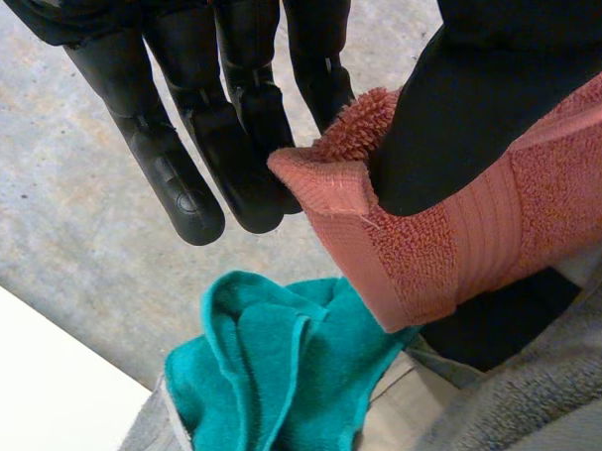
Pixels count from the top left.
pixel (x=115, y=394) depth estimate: 0.548 m
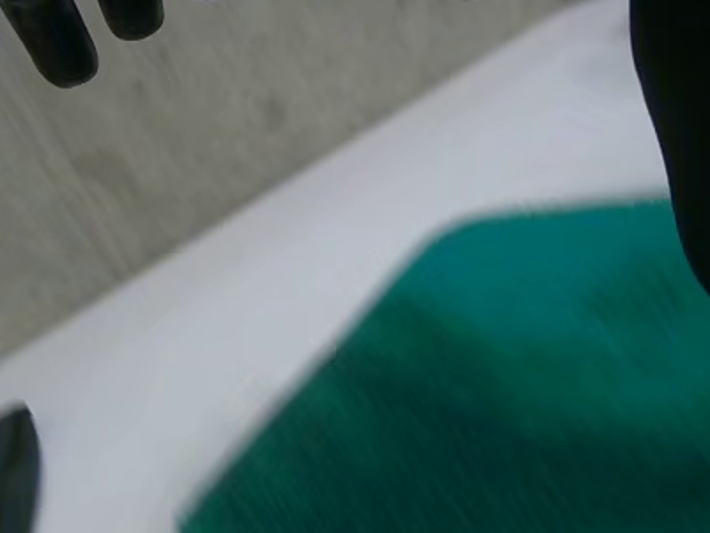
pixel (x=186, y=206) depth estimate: 0.677 m
